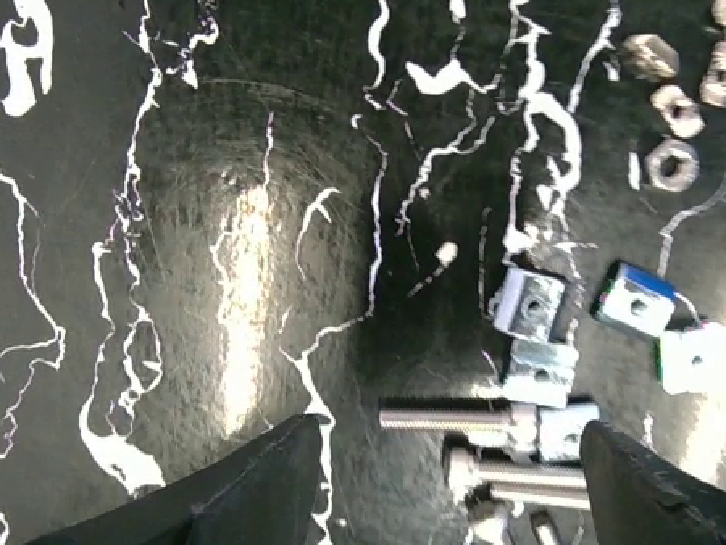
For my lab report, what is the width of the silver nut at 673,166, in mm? I'd estimate 15 mm.
